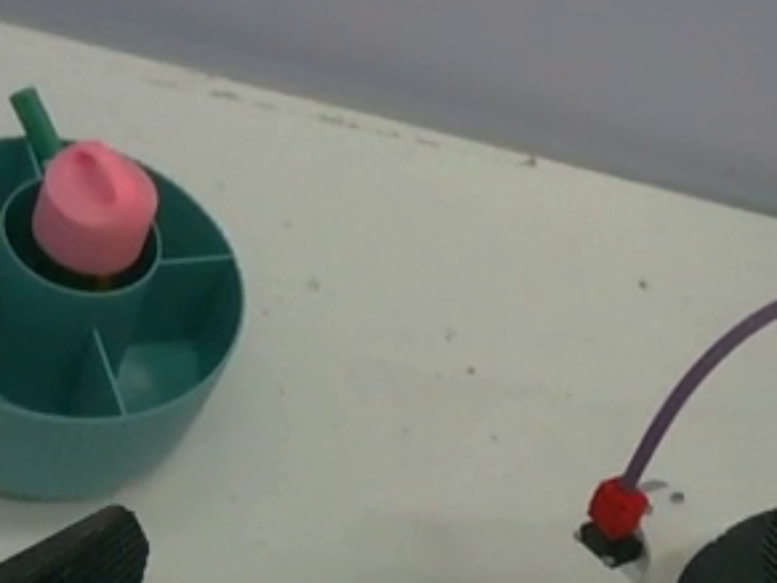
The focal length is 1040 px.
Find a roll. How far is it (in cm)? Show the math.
Position in the image: (89, 203)
Edge pixels: (67, 270), (119, 153)
Span in the image = sqrt((119 - 67)**2 + (270 - 153)**2) = 128 px
Actual span ~ 5.0 cm
Distance from the camera = focal length * actual span / span in the image = 1040 * 5.0 / 128 = 40.6 cm
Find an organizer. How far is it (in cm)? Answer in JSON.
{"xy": [33, 435], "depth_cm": 40.7}
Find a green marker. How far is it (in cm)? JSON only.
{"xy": [38, 123], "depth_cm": 45.1}
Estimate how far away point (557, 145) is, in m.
0.842
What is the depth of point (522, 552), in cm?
59.2
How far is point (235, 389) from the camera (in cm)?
55.8
